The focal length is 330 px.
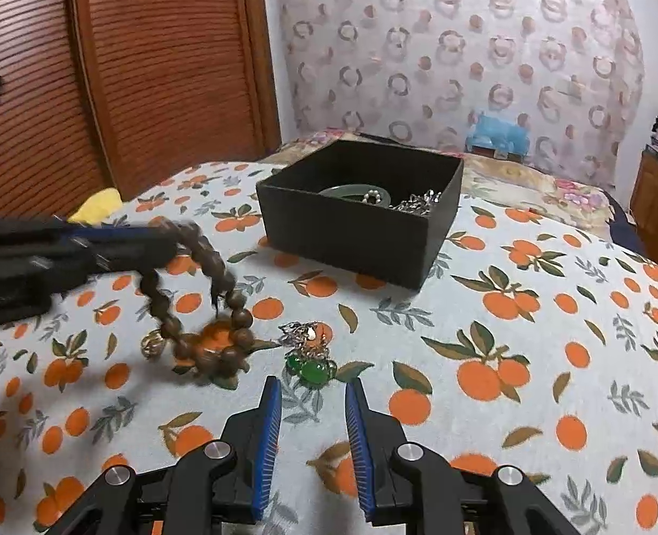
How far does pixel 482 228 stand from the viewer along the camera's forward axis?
276 millimetres

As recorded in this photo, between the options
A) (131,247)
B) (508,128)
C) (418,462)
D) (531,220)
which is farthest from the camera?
(508,128)

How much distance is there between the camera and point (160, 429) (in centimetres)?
14.3

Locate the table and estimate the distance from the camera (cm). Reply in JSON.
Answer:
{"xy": [556, 428], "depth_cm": 12.6}

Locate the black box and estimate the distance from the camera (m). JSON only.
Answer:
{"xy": [358, 230], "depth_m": 0.211}

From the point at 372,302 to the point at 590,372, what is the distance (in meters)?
0.152

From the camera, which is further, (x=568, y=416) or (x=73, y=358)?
(x=73, y=358)

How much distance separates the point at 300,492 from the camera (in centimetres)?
11.8

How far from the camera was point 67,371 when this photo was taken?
6.81 inches

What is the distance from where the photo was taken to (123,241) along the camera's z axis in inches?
4.79

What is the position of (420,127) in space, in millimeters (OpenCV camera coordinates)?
(589, -909, 1932)

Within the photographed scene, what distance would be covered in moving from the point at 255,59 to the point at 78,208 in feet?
3.017

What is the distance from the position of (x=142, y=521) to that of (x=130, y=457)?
10.8 centimetres

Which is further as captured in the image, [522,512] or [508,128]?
[508,128]

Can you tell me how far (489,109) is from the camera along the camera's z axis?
167.6 cm

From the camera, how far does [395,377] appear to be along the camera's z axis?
0.539 ft

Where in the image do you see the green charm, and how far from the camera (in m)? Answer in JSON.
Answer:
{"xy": [310, 366], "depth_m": 0.164}

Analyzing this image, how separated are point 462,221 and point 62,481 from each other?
1.191 feet

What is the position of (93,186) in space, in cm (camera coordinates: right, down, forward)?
(-66.9, -25.6, 75.7)

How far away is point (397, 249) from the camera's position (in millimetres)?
203

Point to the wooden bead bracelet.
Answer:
(203,310)
